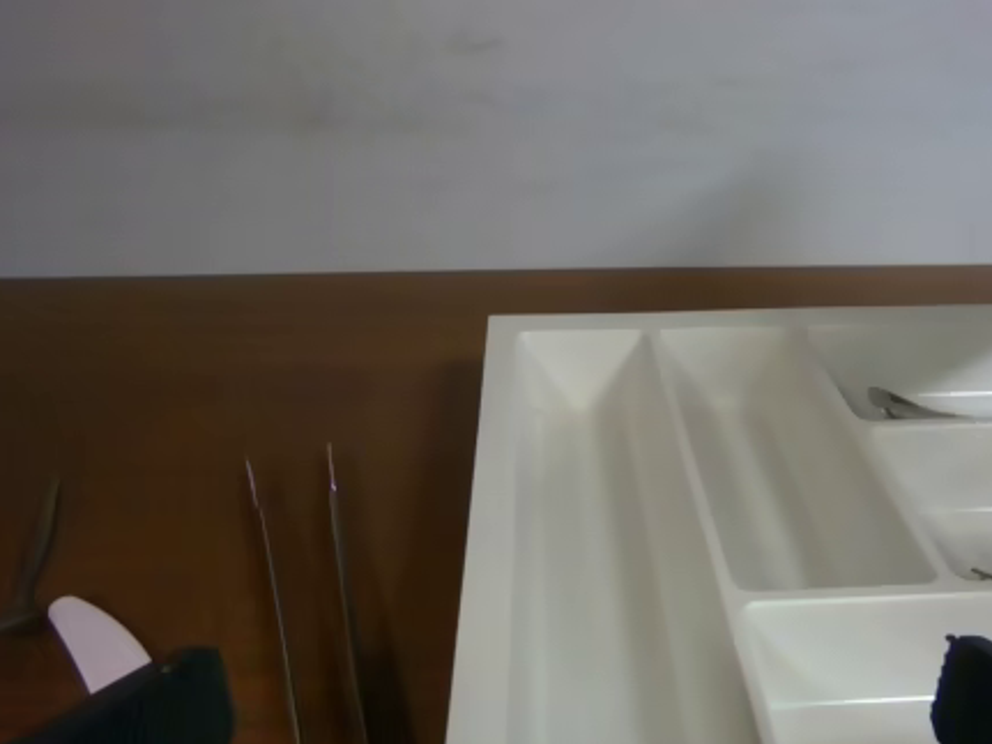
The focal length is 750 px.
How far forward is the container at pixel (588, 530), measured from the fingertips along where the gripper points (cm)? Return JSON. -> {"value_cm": 22.5}
